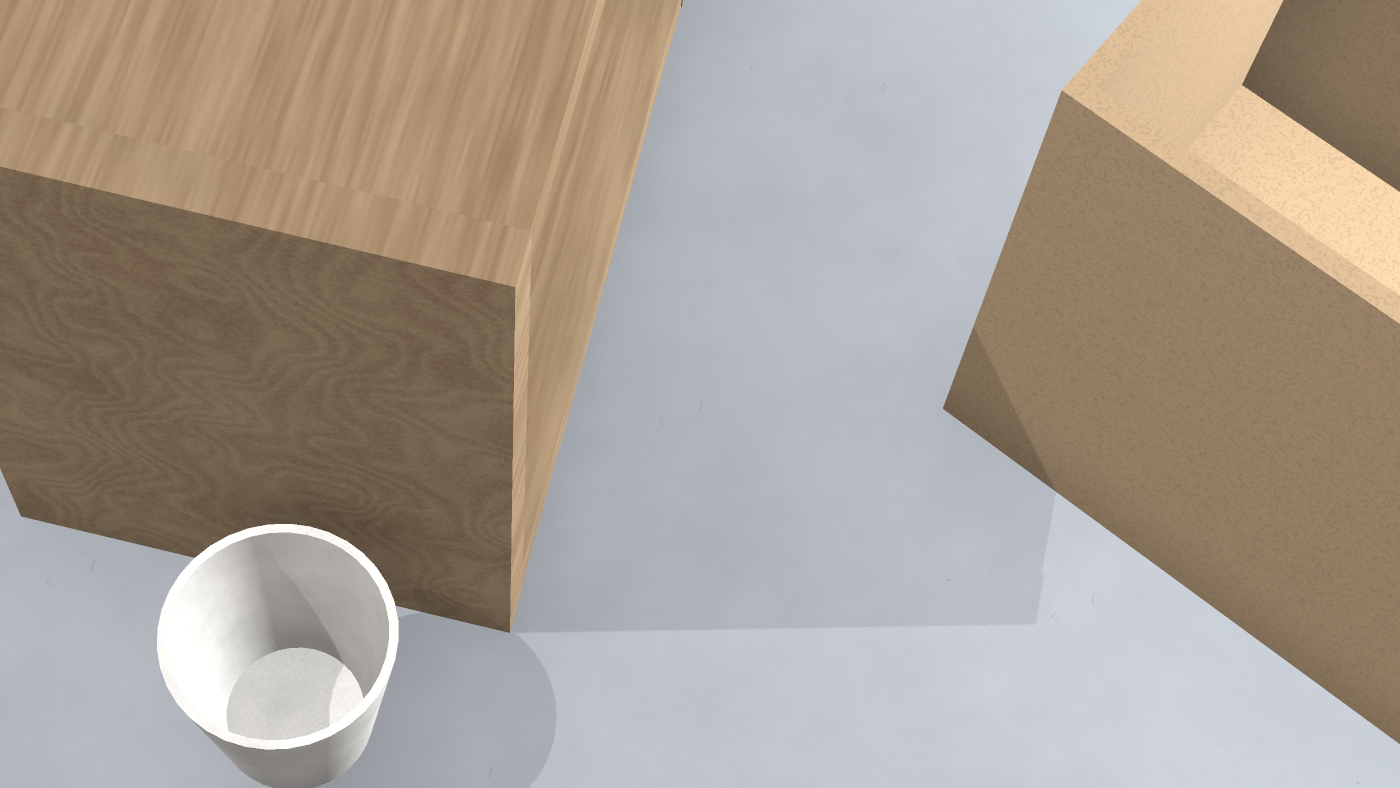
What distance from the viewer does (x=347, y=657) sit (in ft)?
2.86

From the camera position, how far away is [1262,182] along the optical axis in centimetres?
99.2

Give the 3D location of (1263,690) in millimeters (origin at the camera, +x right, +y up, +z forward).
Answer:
(201, -106, 904)

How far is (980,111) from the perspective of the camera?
1.00m

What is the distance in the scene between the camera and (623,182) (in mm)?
955

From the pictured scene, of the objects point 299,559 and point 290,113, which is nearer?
point 290,113

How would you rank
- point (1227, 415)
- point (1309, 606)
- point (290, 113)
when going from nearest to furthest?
point (290, 113)
point (1227, 415)
point (1309, 606)

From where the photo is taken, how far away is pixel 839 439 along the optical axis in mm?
934

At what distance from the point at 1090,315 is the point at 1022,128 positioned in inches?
7.47

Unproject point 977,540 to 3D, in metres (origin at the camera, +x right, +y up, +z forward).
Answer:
(0.101, -0.053, 0.921)

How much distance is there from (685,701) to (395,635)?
127 millimetres

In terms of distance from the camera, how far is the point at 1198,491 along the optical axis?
0.86 m

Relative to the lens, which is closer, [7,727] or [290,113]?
[290,113]

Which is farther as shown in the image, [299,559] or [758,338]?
[758,338]

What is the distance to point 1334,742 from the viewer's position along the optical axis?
89.7cm

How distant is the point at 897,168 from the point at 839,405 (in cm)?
10.6

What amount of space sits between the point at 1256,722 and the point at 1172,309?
0.608 ft

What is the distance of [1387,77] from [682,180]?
268 mm

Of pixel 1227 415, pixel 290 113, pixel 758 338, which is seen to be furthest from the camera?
pixel 758 338

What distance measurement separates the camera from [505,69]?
68.8 cm

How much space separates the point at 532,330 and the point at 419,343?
22.5 cm

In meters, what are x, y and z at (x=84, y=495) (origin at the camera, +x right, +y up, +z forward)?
(-0.210, -0.035, 0.865)

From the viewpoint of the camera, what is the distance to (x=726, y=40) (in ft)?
3.30
